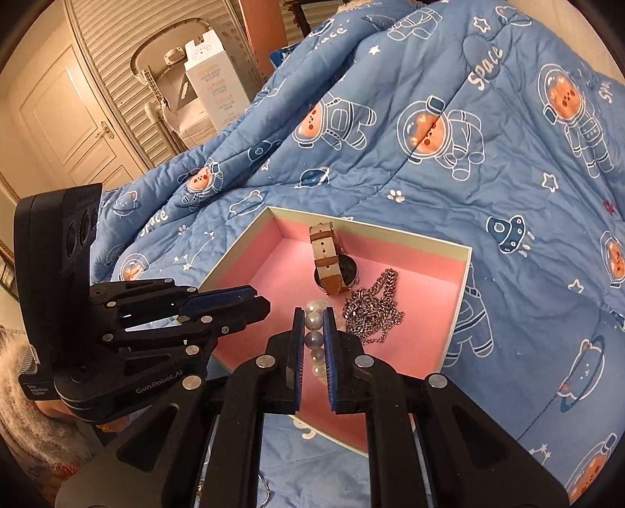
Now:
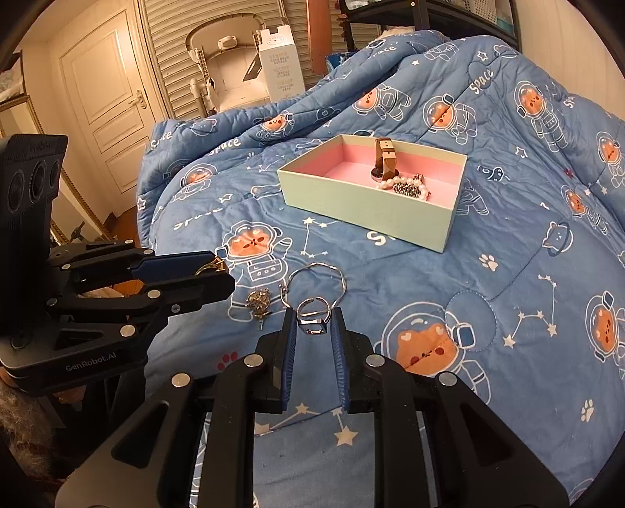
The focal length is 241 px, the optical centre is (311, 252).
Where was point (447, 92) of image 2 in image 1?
[433, 93]
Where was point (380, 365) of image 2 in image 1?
on the gripper
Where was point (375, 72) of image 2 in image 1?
[320, 73]
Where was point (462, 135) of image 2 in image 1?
[462, 165]
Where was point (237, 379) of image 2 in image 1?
on the gripper
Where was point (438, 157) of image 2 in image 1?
[418, 246]
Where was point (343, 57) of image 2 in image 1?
[285, 53]
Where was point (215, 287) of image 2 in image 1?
moved
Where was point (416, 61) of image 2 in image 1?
[376, 47]
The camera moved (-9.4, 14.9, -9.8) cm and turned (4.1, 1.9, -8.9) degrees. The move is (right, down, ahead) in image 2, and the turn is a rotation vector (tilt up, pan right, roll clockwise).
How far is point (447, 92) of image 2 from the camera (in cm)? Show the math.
Match in image 1: (433, 93)
Lens distortion: too large to triangulate
Estimated depth ≈ 30.7 cm
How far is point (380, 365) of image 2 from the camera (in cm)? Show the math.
Match in image 1: it moves with the camera, so can't triangulate
Estimated depth ≈ 7.5 cm
